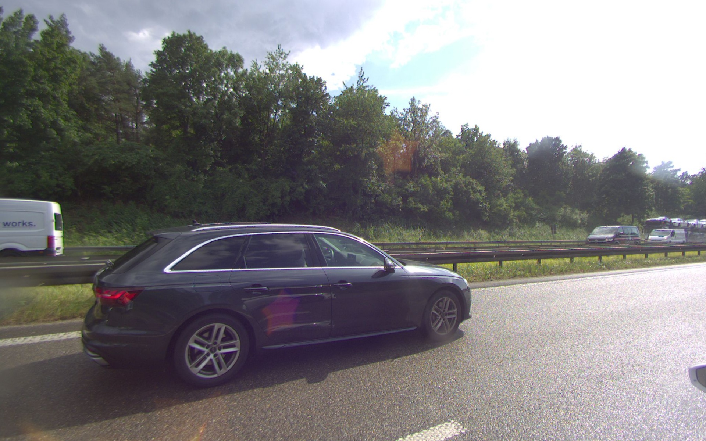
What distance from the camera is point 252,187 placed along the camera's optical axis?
1350 inches

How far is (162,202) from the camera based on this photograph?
1231 inches

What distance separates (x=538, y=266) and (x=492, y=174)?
44.2m

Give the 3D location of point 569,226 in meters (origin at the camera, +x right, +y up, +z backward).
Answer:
(33.63, -0.52, -57.10)

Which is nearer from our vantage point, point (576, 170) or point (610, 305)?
point (610, 305)

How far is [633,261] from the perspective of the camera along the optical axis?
1457 cm

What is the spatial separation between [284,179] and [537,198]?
4676 cm

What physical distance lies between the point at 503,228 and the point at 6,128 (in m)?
51.1

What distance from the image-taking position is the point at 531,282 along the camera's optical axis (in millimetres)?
9474

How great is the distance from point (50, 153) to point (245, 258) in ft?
102

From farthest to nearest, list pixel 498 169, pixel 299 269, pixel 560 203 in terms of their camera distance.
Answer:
pixel 560 203
pixel 498 169
pixel 299 269

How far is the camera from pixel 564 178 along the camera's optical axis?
65.8 meters

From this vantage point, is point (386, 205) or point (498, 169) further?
point (498, 169)

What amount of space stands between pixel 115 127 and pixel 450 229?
43.4m

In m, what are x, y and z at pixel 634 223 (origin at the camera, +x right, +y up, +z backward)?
(53.36, -0.02, -69.31)

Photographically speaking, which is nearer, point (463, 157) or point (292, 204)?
point (292, 204)

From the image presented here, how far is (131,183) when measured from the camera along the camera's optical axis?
35.0 meters

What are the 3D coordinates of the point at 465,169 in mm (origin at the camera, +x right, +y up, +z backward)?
(16913, 7880, -55766)

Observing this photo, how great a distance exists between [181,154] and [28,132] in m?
10.8

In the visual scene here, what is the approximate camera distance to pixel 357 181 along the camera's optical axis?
3937cm

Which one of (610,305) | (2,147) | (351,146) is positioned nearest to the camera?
(610,305)

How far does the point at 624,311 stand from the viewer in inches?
252

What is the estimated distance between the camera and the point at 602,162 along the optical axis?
68.6 meters
